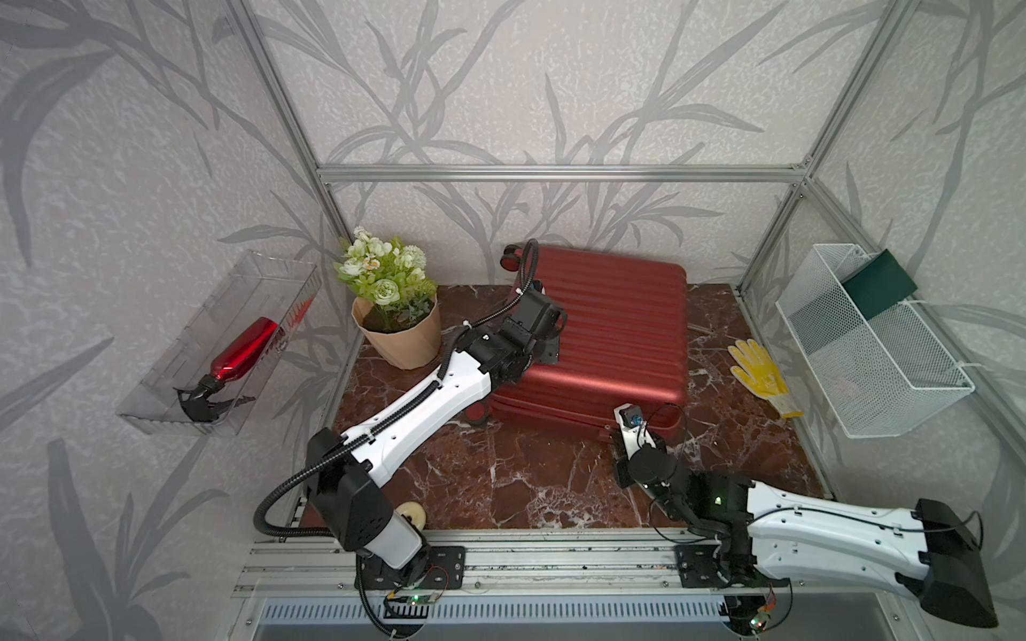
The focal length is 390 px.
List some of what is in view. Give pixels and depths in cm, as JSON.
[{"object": "beige slotted plastic scoop", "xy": [697, 311], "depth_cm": 117.8}]
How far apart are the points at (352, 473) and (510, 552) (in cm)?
49.4
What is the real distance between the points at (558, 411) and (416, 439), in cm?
38.3
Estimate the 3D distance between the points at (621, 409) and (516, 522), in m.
0.346
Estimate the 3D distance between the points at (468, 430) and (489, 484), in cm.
13.5
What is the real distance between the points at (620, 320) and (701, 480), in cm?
34.7
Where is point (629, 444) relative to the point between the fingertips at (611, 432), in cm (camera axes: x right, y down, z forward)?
1.1, -1.0, -10.6
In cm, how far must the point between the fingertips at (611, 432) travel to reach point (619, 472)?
10.9
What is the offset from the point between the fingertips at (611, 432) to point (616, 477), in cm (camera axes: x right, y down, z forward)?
-0.9, 4.8, -10.0
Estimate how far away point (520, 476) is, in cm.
86.6
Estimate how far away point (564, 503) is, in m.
0.831
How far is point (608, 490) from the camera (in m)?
0.848
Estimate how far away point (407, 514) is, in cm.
78.9
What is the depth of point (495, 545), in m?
0.788
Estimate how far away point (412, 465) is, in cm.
88.0
